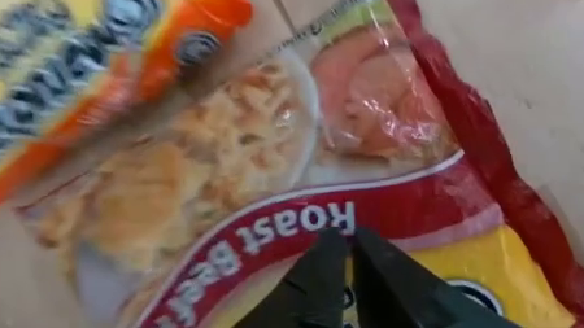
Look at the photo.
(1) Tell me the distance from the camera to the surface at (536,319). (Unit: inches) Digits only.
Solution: 3.9
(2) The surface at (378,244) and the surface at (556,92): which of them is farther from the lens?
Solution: surface at (556,92)
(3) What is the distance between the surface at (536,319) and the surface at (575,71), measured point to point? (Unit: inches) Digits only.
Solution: 2.9
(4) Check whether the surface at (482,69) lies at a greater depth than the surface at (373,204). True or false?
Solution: true
